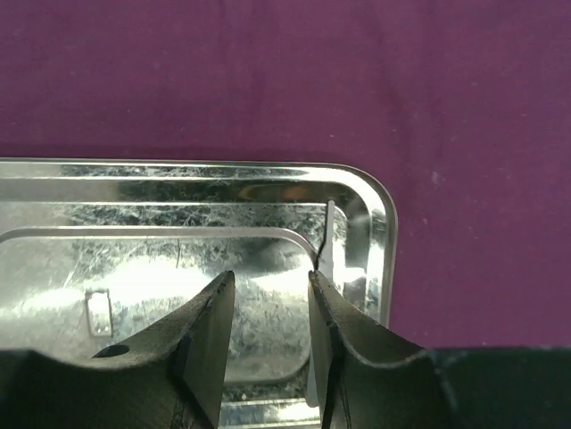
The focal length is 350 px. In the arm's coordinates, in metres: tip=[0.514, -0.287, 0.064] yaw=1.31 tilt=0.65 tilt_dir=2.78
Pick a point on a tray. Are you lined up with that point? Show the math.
Tray: at (110, 243)
Where the gripper would land if lowered vertically: (269, 250)
Error right in the picture ≈ -0.081 m
Error up in the picture ≈ 0.005 m
Picture right, in the arm's axes = (cos(yaw), sin(yaw)) = (cos(1.31), sin(1.31)) = (0.258, 0.966)
Picture up, in the arm's axes = (-sin(yaw), cos(yaw)) = (-0.966, 0.258)
Move = error right * picture right + error up * picture up = -0.081 * (0.258, 0.966) + 0.005 * (-0.966, 0.258) = (-0.026, -0.077) m
Target = tip + move = (0.514, -0.287) + (-0.026, -0.077) = (0.488, -0.364) m
Length of the move = sqrt((-0.026)^2 + (-0.077)^2) = 0.081 m
Lined up (within 0.02 m)? 0.081 >= 0.02, so no
